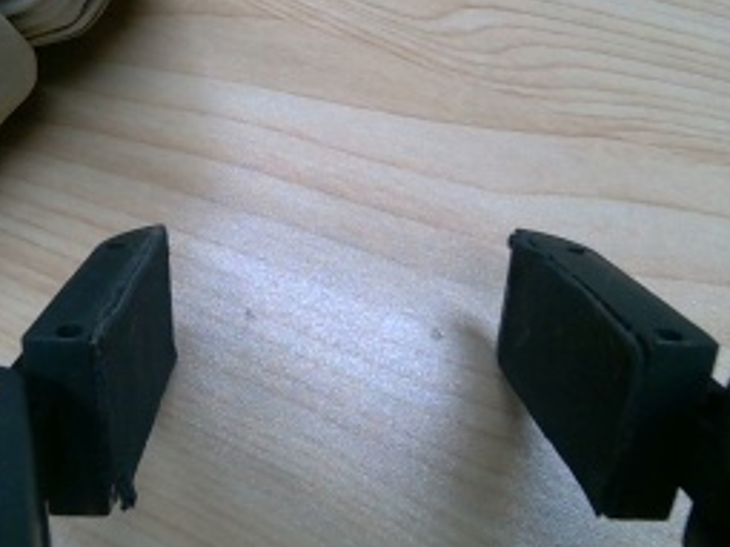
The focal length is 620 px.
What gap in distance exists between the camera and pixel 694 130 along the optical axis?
0.147 metres

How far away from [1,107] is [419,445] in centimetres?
9.6

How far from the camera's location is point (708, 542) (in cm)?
7.0

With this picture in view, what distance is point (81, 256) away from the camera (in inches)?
4.40

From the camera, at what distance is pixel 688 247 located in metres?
0.132

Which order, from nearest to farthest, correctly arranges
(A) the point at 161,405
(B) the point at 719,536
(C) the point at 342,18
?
(B) the point at 719,536 < (A) the point at 161,405 < (C) the point at 342,18

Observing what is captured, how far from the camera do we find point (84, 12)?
4.45 inches

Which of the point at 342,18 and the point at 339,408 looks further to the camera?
the point at 342,18

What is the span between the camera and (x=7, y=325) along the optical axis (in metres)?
0.104

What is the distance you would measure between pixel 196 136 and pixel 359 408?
0.066 m

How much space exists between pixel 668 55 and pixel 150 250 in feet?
0.443

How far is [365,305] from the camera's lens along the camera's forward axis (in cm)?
11.6

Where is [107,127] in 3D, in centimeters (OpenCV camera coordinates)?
(-5.5, -3.1, 12.6)

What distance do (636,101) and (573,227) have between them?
41 mm

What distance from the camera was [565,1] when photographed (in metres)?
0.162

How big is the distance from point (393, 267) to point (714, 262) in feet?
0.210

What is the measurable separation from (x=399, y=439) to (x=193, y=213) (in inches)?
2.25

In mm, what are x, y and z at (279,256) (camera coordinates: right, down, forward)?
(-17, -3, 118)

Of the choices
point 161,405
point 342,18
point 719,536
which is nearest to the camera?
point 719,536

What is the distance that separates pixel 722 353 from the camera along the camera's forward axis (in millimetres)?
123

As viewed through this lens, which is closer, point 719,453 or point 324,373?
point 719,453

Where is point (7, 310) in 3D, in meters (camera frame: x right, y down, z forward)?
(-0.064, 0.007, 0.105)
